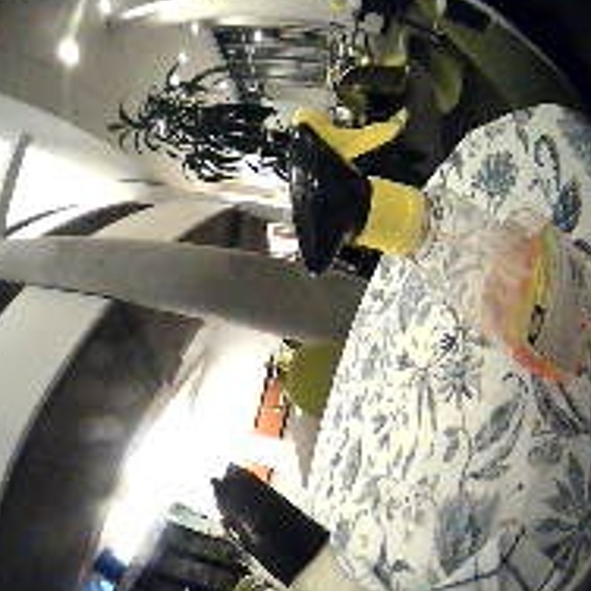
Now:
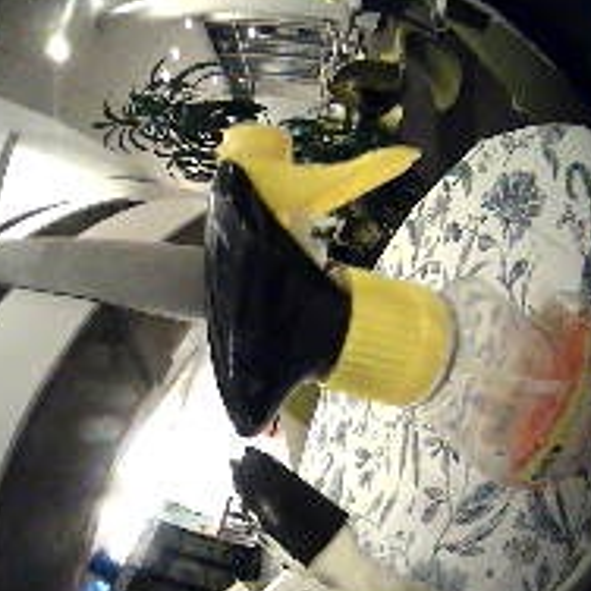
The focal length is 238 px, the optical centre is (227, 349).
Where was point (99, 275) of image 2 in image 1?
[114, 272]
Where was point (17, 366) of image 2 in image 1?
[29, 361]
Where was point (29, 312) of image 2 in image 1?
[40, 311]
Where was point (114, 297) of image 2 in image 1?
[129, 293]
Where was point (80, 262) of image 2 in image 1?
[95, 260]
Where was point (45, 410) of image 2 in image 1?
[56, 405]
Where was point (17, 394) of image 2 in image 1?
[28, 389]
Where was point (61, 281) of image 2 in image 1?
[75, 278]
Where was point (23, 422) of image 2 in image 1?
[34, 416]
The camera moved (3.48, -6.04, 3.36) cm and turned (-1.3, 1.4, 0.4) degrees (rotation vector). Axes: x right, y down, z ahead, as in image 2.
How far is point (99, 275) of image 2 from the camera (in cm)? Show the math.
In image 1: (114, 272)
Lens distortion: too large to triangulate
Depth ≈ 176.0 cm
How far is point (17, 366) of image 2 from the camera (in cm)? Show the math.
In image 1: (29, 361)
Lens distortion: too large to triangulate
Depth ≈ 153.4 cm
